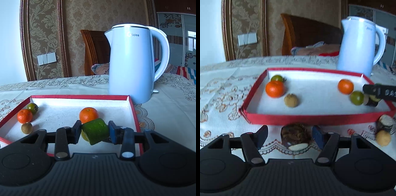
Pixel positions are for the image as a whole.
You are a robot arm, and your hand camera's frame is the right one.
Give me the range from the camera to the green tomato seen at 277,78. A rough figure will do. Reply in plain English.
It's 27 cm away.
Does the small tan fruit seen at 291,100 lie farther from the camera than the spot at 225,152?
yes
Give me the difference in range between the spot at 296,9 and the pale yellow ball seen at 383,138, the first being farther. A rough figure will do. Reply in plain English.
Approximately 95 cm.
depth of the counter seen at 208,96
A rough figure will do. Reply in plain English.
Close to 25 cm.
